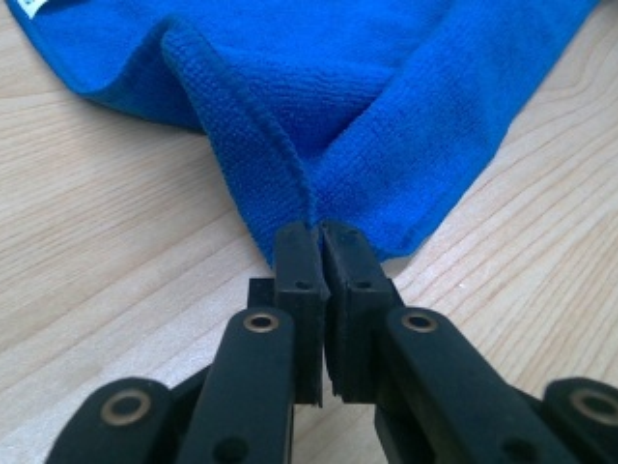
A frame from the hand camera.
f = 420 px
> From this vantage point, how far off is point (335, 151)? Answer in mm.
130
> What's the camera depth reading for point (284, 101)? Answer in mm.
124
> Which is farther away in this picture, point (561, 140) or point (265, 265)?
point (561, 140)
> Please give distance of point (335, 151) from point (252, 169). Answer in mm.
30
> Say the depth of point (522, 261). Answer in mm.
149
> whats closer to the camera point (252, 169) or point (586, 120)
point (252, 169)
